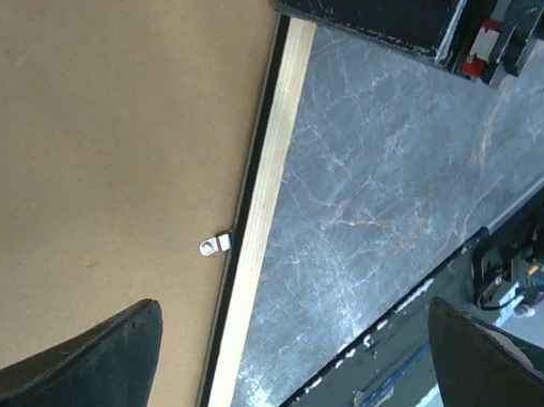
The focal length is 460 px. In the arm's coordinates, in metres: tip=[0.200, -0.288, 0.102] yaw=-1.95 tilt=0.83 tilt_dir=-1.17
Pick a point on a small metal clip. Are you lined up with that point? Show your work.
Small metal clip: pixel (214, 245)
Going straight down, the gripper lands at: (181, 244)
Error right in the picture: about 0.016 m
Error up in the picture: about -0.003 m
Picture right, in the arm's axes = (cos(yaw), sin(yaw)) = (cos(-1.95), sin(-1.95)) = (-0.370, -0.929)
Picture up, in the arm's axes = (-sin(yaw), cos(yaw)) = (0.929, -0.370)
Move = error right * picture right + error up * picture up = 0.016 * (-0.370, -0.929) + (-0.003) * (0.929, -0.370) = (-0.009, -0.014) m
Goal = tip + move = (0.200, -0.288) + (-0.009, -0.014) = (0.191, -0.302) m
Distance to move = sqrt((-0.009)^2 + (-0.014)^2) = 0.017 m
Lined up (within 0.02 m)? 0.017 < 0.02, so yes
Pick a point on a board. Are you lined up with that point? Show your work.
Board: pixel (50, 115)
Going straight down, the gripper lands at: (181, 244)
Error right in the picture: about -0.046 m
Error up in the picture: about 0.059 m
Picture right, in the arm's axes = (cos(yaw), sin(yaw)) = (cos(-1.95), sin(-1.95)) = (-0.370, -0.929)
Picture up, in the arm's axes = (-sin(yaw), cos(yaw)) = (0.929, -0.370)
Move = error right * picture right + error up * picture up = -0.046 * (-0.370, -0.929) + 0.059 * (0.929, -0.370) = (0.072, 0.021) m
Goal = tip + move = (0.200, -0.288) + (0.072, 0.021) = (0.272, -0.267) m
Distance to move = sqrt(0.072^2 + 0.021^2) = 0.075 m
Lined up (within 0.02 m)? 0.075 >= 0.02, so no
